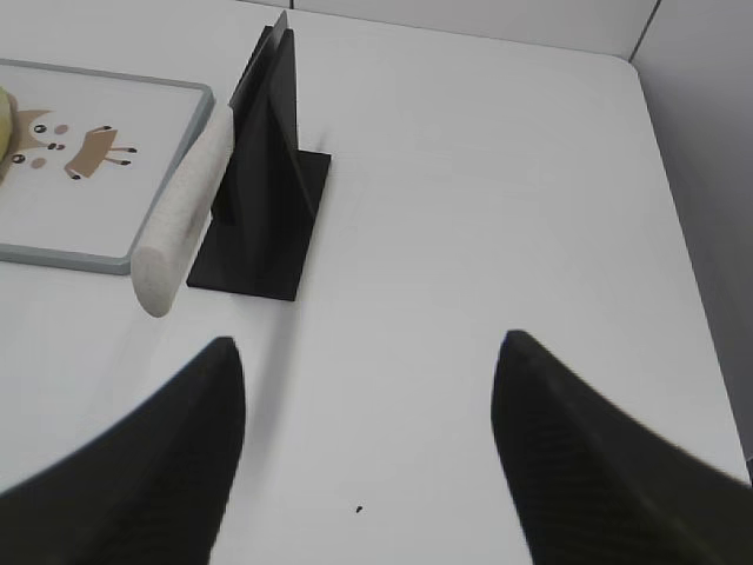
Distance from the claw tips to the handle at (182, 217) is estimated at 16.9 centimetres.
